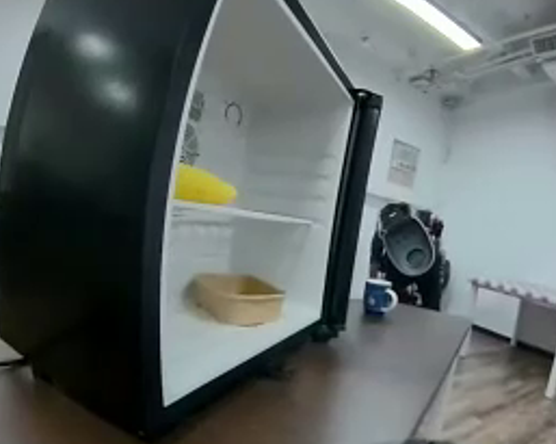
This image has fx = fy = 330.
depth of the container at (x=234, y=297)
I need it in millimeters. 504
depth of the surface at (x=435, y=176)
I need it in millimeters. 4220
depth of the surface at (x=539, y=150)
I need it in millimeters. 2848
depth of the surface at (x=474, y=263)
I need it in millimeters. 3397
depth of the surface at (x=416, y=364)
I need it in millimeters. 515
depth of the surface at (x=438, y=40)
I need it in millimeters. 3077
